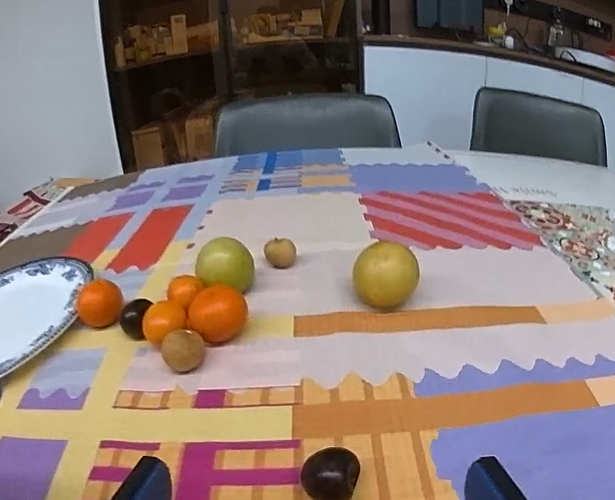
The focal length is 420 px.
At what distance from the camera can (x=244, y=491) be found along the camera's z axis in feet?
0.57

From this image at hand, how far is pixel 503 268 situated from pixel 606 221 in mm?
279

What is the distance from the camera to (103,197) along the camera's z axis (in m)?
0.66

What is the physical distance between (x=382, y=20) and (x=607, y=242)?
1230mm

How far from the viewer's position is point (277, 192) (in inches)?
22.25

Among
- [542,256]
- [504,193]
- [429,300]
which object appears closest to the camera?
[429,300]

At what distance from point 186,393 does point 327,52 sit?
1.33 meters

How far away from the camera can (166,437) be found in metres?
0.21

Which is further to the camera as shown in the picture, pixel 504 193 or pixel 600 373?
pixel 504 193

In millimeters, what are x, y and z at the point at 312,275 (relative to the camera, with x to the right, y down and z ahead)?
(5, 22, 357)

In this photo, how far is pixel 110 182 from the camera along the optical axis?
74.7cm

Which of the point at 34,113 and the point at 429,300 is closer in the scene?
the point at 429,300

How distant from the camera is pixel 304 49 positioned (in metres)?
1.31

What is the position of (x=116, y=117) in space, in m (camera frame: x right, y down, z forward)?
(-0.653, -0.494, 1.311)

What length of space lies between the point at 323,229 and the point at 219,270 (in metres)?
0.16

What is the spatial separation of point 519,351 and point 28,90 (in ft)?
6.65

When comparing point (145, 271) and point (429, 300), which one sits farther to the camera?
point (145, 271)

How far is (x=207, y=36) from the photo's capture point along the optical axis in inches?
50.77

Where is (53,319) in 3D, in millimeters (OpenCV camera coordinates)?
(-219, 49, 311)

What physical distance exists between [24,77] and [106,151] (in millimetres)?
574

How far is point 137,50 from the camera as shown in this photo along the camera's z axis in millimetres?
1304

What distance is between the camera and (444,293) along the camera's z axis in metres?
0.32

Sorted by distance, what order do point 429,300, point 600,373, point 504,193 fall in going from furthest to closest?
point 504,193, point 429,300, point 600,373
